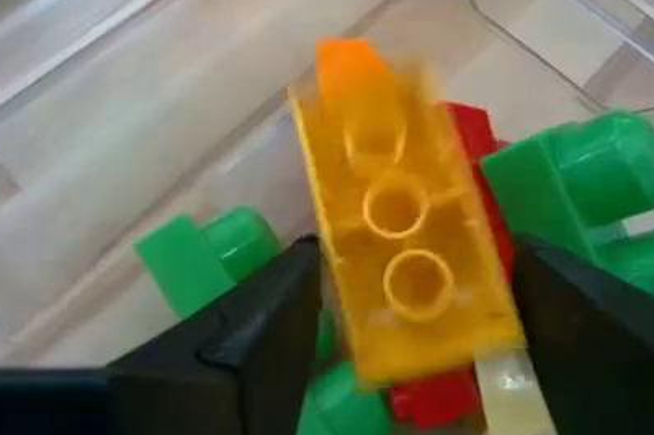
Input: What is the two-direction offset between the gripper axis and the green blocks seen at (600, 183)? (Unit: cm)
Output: Right by 4.6 cm, up by 0.6 cm.
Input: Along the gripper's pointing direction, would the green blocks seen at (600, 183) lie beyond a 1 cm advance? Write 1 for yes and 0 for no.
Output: 1
